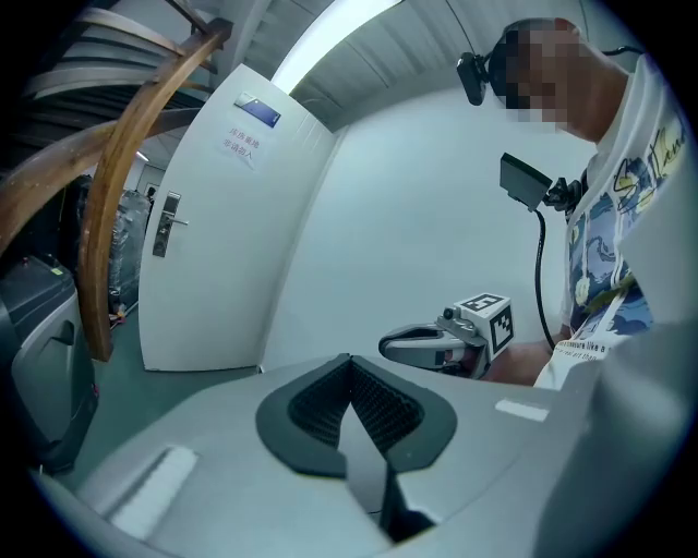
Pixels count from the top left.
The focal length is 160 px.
Identify whichever of the surface at (456, 362) and the surface at (376, 180) lies farther from the camera. Format: JSON
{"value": "surface at (376, 180)"}
Depth estimate for the surface at (285, 176), please. Use centimeters. A rough figure will do. Format: JSON
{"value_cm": 93}
What's the camera's distance to the surface at (343, 305)? Use centimeters. A rough figure will do. Format: JSON
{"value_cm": 75}
What's the camera depth reading for the surface at (298, 164)? Use centimeters. A rough figure will do. Format: JSON
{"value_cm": 96}
What is the Euclidean distance between the surface at (285, 176) and the surface at (376, 180)? Use centimeters. A rough figure will do. Format: JSON
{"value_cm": 60}
